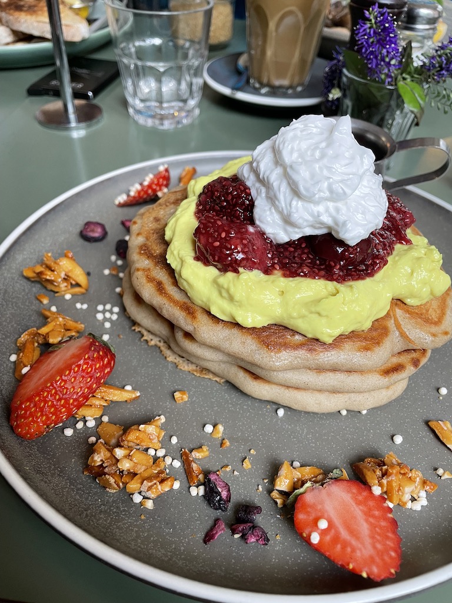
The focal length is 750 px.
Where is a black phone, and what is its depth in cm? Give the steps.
Location: (79, 78)
Edge pixels: (26, 90), (118, 70)
Size in pixels = √((118 - 26)² + (90 - 70)²) = 94 px
Actual size ≈ 8.4 cm
Distance from the camera = focal length · actual size / size in pixels = 750 · 8.4 / 94 = 67.0 cm
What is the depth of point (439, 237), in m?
0.465
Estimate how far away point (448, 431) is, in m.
0.352
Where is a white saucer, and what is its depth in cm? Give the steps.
Location: (230, 76)
Edge pixels: (203, 76), (321, 93)
Size in pixels = √((321 - 203)² + (93 - 76)²) = 119 px
Actual size ≈ 9.6 cm
Distance from the camera = focal length · actual size / size in pixels = 750 · 9.6 / 119 = 60.5 cm
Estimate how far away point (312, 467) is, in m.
0.334
